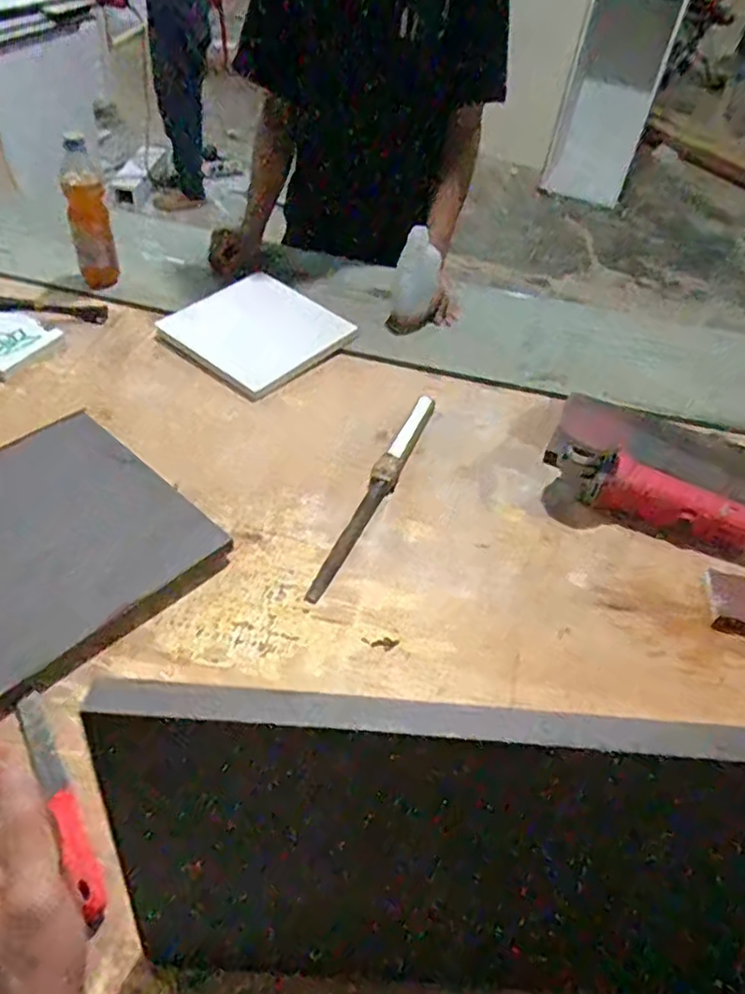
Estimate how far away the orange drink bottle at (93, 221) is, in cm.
109.5
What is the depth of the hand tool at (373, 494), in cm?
89.6
